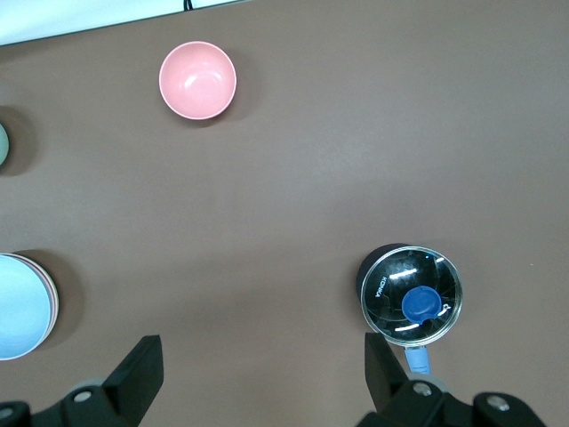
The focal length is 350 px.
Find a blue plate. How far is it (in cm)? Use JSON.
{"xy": [15, 306], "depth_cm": 65.4}
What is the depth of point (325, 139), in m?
0.65
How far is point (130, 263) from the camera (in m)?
0.68
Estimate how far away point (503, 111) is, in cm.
63.8
